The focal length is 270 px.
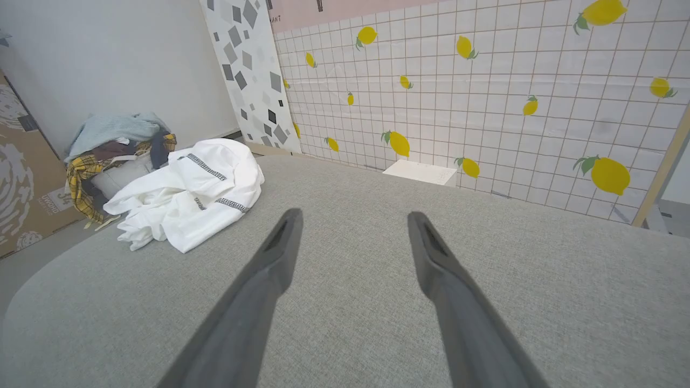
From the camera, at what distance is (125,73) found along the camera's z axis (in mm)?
1482

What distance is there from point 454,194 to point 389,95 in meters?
0.640

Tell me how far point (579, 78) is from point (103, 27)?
2.052 m

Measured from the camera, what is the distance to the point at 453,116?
81.3cm

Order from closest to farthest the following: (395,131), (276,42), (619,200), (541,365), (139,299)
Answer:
(541,365) < (139,299) < (619,200) < (395,131) < (276,42)

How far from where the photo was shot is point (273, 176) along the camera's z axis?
0.507 m

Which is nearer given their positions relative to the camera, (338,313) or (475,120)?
(338,313)

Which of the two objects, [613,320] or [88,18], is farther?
[88,18]

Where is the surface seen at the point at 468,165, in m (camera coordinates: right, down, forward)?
(0.401, -0.083, 0.854)

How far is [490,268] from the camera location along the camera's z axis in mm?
243

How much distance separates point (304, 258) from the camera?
0.290 metres

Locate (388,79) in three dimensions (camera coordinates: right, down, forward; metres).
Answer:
(0.151, -0.375, 0.892)

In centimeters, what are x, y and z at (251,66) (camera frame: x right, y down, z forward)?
(-45.2, -61.6, 130.1)

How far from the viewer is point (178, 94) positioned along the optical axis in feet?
5.616

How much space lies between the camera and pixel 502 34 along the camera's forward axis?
64.2 centimetres

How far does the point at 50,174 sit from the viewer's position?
47.75 inches

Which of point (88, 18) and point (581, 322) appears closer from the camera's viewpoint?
point (581, 322)

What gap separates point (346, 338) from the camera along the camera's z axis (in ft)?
0.676

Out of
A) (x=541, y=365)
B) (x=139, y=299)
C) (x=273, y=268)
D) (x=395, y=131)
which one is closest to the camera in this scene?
(x=273, y=268)

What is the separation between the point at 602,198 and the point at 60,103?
2.276 meters

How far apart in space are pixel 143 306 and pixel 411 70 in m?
0.858

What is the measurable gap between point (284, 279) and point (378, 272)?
0.599ft

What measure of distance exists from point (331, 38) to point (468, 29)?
0.478m
